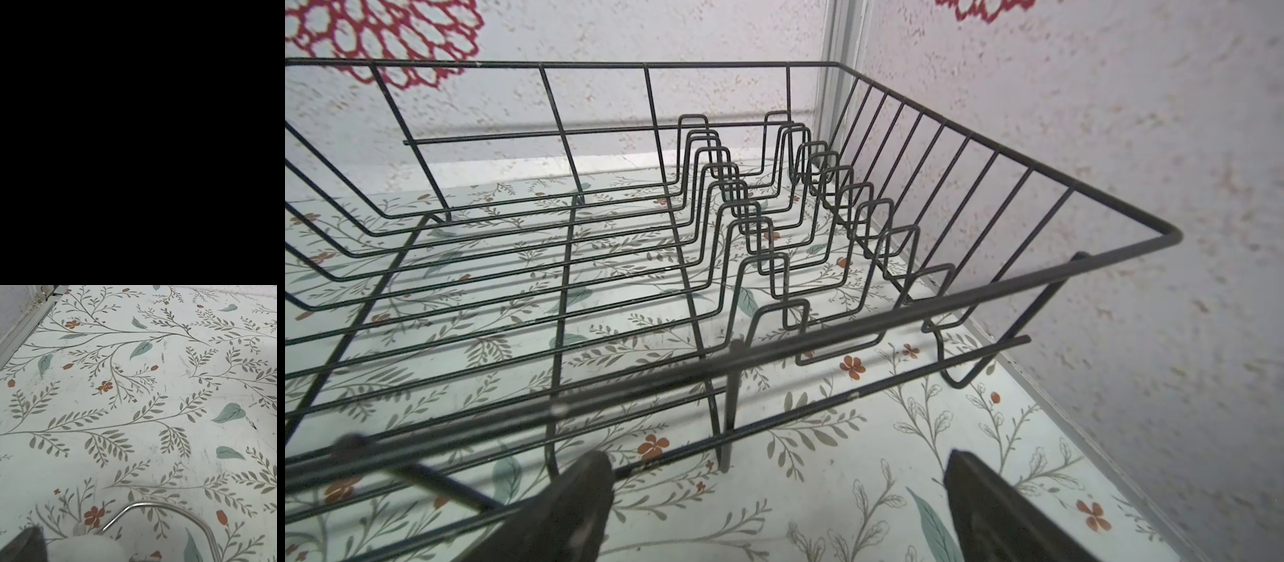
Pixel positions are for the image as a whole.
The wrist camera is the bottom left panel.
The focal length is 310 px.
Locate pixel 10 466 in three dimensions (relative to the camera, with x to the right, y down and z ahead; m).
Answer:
(-0.090, 0.026, 0.256)

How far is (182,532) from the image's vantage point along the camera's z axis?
0.698 ft

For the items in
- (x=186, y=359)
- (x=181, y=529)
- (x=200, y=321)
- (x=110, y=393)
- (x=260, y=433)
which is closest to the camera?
(x=181, y=529)

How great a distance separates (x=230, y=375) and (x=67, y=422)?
15.6 cm

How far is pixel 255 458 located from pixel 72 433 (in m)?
0.147

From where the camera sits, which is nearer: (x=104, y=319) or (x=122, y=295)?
(x=104, y=319)

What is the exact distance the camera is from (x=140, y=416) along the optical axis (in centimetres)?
27.3

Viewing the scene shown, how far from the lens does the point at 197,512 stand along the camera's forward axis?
0.220 m

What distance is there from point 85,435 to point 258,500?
0.142m

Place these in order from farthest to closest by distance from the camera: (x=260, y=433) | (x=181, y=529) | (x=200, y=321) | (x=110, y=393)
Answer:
1. (x=200, y=321)
2. (x=110, y=393)
3. (x=260, y=433)
4. (x=181, y=529)

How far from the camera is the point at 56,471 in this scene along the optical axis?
0.817ft

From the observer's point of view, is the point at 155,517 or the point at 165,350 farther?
the point at 165,350

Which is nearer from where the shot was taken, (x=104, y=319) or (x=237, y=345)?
(x=237, y=345)

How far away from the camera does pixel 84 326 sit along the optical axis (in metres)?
0.361

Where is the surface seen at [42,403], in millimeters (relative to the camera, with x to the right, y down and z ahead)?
(-81, -19, 292)

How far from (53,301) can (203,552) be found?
33.3 cm

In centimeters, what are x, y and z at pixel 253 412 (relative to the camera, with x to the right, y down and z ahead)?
(10.3, -0.9, 26.6)

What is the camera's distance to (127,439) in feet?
0.855

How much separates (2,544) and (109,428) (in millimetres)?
98

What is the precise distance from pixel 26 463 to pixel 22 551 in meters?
0.170

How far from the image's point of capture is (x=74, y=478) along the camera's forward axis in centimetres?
24.4

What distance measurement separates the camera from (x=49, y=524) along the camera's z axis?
0.742ft

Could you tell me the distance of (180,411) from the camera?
27.4cm
